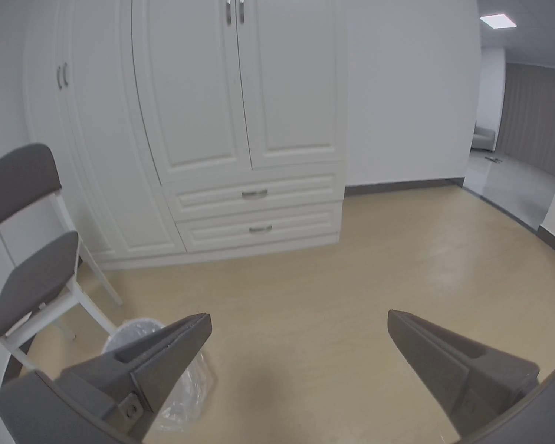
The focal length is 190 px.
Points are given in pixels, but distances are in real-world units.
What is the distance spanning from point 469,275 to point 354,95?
125.8 centimetres

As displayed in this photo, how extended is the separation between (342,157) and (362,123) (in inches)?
26.42

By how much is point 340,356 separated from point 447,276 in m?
0.64

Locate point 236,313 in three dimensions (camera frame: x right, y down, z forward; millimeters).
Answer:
(-165, 357, 714)

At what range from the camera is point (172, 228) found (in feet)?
2.83

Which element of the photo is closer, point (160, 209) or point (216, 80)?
point (216, 80)

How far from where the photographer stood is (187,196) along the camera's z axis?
0.79 meters

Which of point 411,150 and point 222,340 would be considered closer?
point 222,340

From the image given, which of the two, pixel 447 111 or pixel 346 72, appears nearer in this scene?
pixel 346 72

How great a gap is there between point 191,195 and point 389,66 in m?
1.47

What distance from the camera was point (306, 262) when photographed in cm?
91.3

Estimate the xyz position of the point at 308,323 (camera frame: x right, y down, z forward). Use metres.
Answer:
(0.105, 0.366, 0.640)

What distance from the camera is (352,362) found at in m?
0.49

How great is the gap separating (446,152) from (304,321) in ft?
6.05

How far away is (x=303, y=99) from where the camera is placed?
62.9cm

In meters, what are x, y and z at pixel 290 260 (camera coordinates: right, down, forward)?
(0.062, 0.189, 0.937)

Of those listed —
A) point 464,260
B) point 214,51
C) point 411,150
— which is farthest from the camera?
point 411,150

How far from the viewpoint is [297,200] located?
83.7 cm

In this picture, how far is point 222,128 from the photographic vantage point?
0.67m

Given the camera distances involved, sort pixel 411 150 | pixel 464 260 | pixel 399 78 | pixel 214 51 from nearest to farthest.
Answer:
1. pixel 214 51
2. pixel 464 260
3. pixel 399 78
4. pixel 411 150

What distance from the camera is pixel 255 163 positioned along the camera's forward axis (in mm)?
745

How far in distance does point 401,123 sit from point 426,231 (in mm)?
828

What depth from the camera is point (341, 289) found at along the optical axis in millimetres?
744
